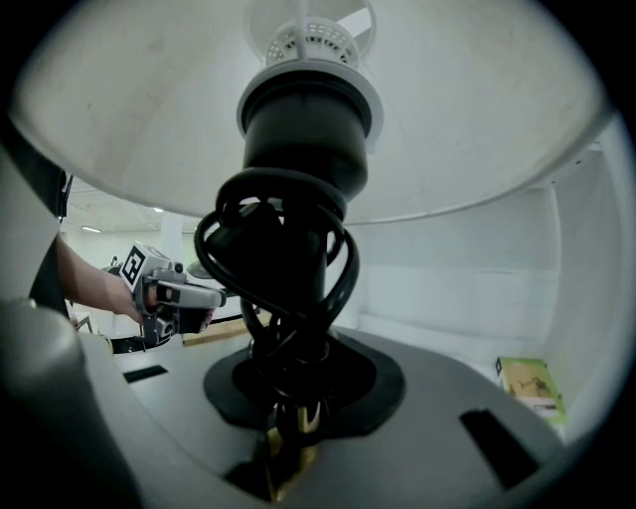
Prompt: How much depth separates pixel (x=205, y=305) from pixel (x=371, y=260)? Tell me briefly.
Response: Something like 395mm.

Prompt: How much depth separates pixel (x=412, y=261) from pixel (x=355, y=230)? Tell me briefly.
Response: Something like 164mm.

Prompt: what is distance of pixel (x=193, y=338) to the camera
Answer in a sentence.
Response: It's 580mm away.

